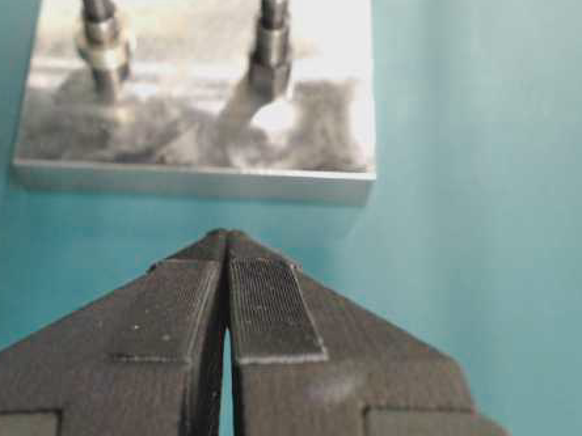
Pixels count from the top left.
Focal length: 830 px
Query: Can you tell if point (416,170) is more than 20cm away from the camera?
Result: Yes.
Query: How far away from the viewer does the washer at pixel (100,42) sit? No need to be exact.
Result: I'd say 34cm.
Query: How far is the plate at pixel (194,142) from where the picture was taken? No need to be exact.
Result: Somewhere near 35cm.
